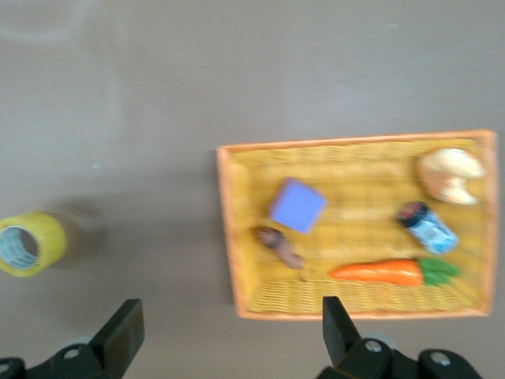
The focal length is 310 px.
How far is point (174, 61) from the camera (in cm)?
50.9
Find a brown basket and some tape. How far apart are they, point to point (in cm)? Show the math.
Brown basket: at (365, 178), depth ≈ 50.6 cm
Tape: at (32, 237), depth ≈ 57.6 cm
Offset in the image plane ≈ 61.7 cm
Depth offset = 57.6 - 50.6 = 7.0 cm
Total distance = sqrt(offset in the image plane^2 + depth offset^2) = sqrt(61.7^2 + 7.0^2) = 62.1 cm
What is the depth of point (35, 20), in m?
0.520
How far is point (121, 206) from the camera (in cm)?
55.6
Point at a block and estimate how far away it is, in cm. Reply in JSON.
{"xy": [298, 204], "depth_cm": 45.7}
